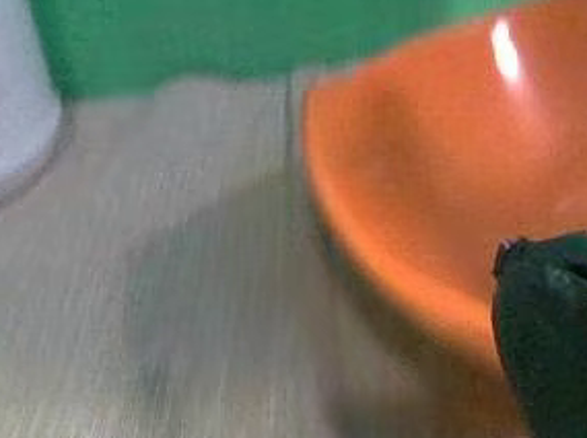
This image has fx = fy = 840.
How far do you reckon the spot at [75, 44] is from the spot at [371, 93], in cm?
17.5

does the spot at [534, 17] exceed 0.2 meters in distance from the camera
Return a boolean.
True

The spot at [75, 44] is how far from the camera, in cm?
37.4

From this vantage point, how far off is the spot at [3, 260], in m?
0.293

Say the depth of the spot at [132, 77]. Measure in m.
0.383

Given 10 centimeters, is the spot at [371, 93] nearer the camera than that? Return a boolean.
False

